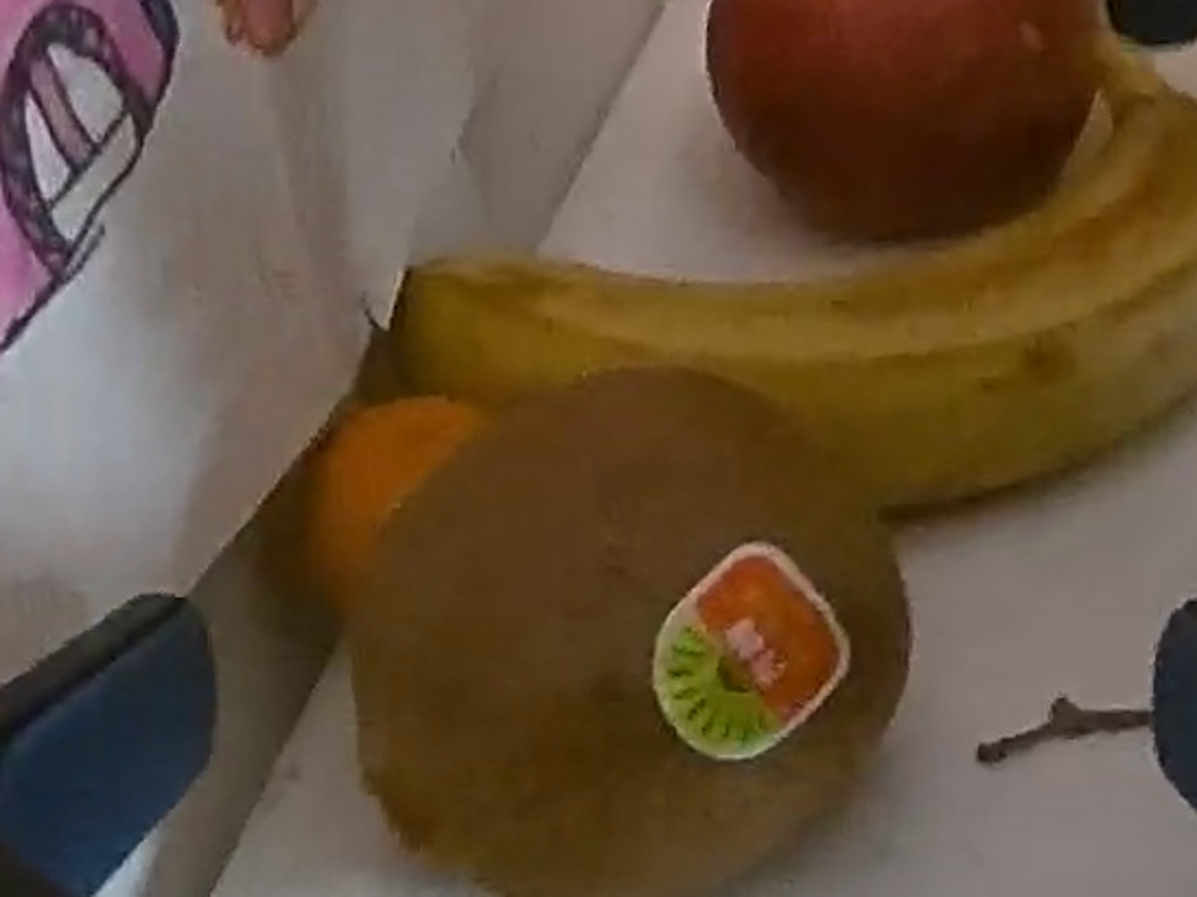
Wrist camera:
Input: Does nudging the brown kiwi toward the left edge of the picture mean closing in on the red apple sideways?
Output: no
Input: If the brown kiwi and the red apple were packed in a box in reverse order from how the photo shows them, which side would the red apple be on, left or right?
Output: left
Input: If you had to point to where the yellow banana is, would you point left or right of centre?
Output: right
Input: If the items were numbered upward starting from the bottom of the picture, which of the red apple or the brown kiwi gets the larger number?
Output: the red apple
